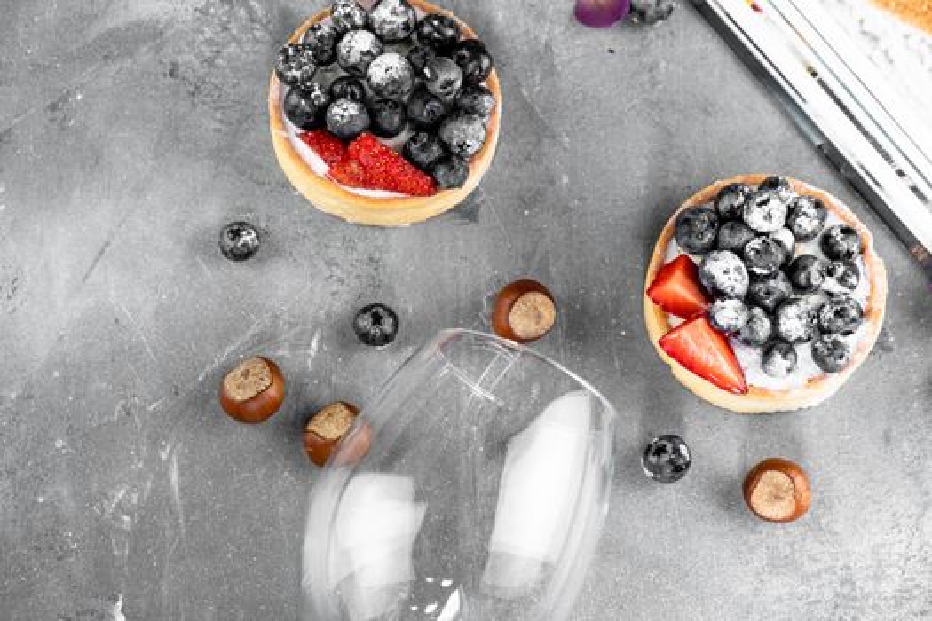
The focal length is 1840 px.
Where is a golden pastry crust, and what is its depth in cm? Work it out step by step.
Position in the image: (757, 393)
Edges: (659, 353), (884, 275)
Apparent span = √((884 − 659)² + (353 − 275)²) = 238 px
Real span ≈ 7.2 cm
Depth = focal length × real span ÷ apparent span = 1840 × 7.2 ÷ 238 = 55.7 cm
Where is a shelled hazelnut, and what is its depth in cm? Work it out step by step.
Position in the image: (252, 391)
Edges: (229, 414), (277, 366)
Apparent span = √((277 − 229)² + (414 − 366)²) = 68 px
Real span ≈ 2.1 cm
Depth = focal length × real span ÷ apparent span = 1840 × 2.1 ÷ 68 = 56.8 cm
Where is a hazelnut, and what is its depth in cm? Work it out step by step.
Position in the image: (776, 490)
Edges: (746, 478), (808, 504)
Apparent span = √((808 − 746)² + (504 − 478)²) = 67 px
Real span ≈ 2.1 cm
Depth = focal length × real span ÷ apparent span = 1840 × 2.1 ÷ 67 = 57.7 cm
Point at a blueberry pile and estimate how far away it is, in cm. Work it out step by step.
Position in the image: (776, 272)
Edges: (718, 194), (847, 364)
Apparent span = √((847 − 718)² + (364 − 194)²) = 213 px
Real span ≈ 6.3 cm
Depth = focal length × real span ÷ apparent span = 1840 × 6.3 ÷ 213 = 54.4 cm
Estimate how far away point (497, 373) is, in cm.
49.1
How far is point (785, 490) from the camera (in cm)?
57.0
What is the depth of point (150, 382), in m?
0.585
